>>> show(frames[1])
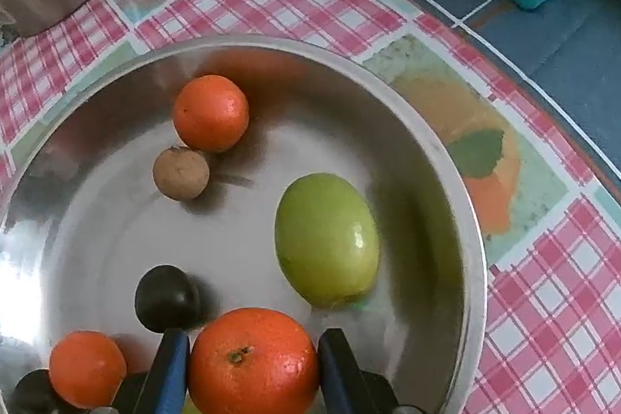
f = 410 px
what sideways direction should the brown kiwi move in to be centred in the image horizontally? right
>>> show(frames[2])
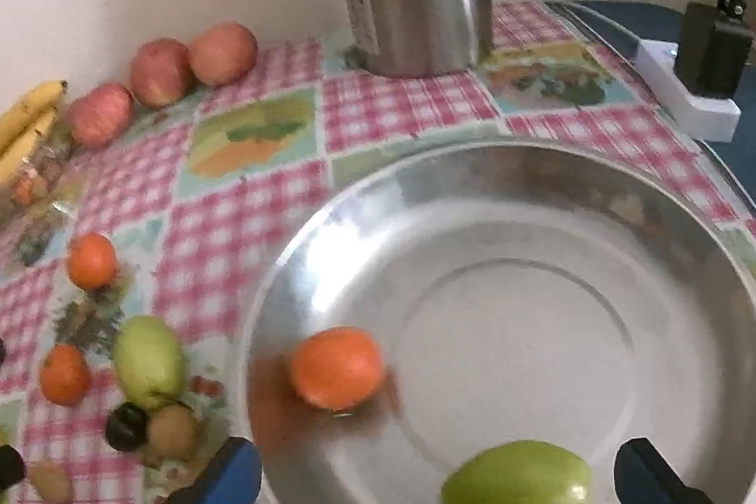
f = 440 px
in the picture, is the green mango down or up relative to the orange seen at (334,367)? down
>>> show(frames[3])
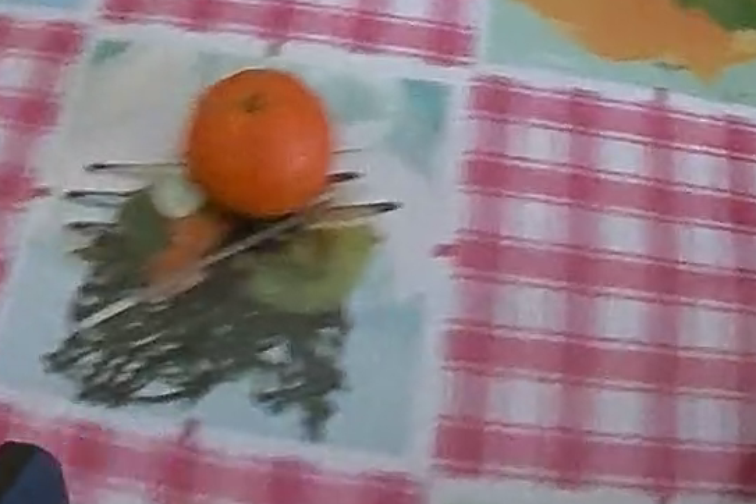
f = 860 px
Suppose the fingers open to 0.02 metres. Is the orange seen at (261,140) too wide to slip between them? yes
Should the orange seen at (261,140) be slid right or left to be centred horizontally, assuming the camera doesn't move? right
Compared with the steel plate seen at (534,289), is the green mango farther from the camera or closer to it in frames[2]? closer
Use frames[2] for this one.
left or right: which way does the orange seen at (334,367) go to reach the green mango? right
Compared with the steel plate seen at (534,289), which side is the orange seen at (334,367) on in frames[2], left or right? left
